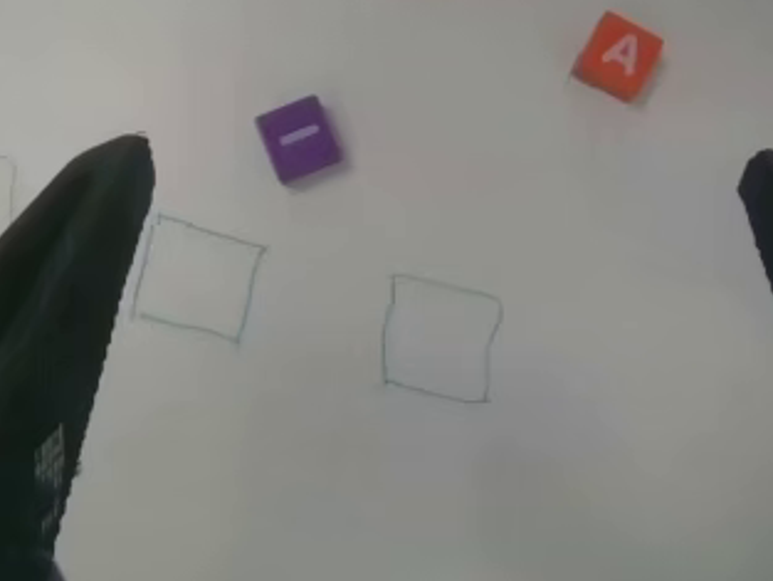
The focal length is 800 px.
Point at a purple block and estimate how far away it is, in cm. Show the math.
Location: (295, 129)
Endpoints: (286, 107), (312, 171)
Size in pixels = sqrt((312 - 286)^2 + (171 - 107)^2) = 69 px
True size ≈ 3.0 cm
Depth = focal length * true size / size in pixels = 800 * 3.0 / 69 = 34.8 cm
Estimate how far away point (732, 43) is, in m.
0.378
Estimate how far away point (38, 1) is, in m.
0.375
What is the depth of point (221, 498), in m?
0.343
